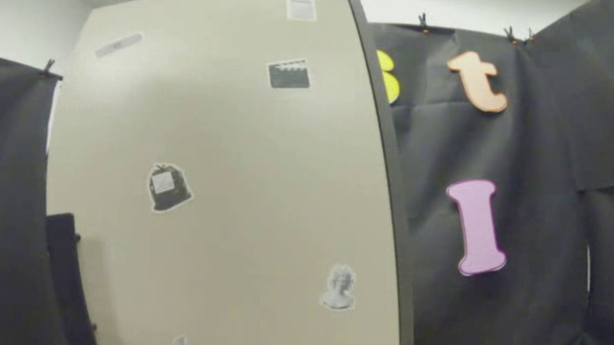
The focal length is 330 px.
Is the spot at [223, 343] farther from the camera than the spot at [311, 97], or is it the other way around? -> the spot at [311, 97]
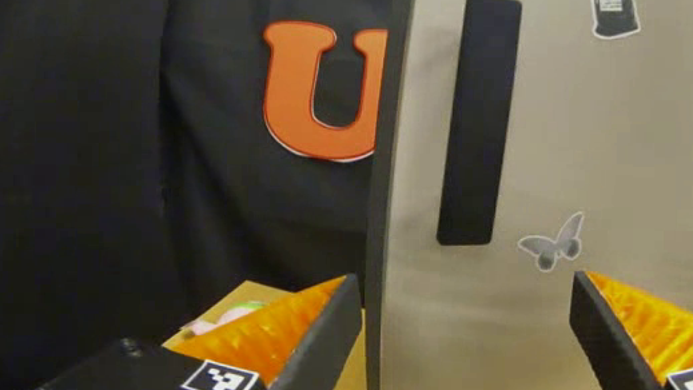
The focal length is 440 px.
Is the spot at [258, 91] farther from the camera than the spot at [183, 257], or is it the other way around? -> the spot at [183, 257]
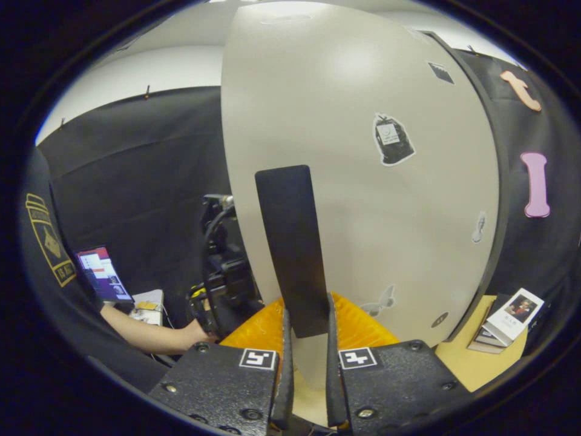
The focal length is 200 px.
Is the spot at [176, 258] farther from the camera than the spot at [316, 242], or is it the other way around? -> the spot at [176, 258]
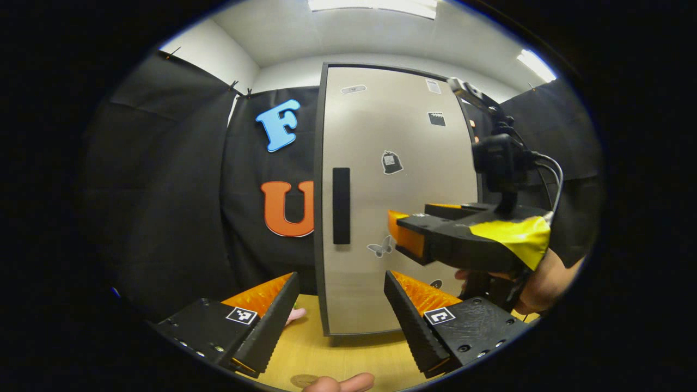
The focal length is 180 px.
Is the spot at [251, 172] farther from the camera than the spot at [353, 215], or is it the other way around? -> the spot at [251, 172]
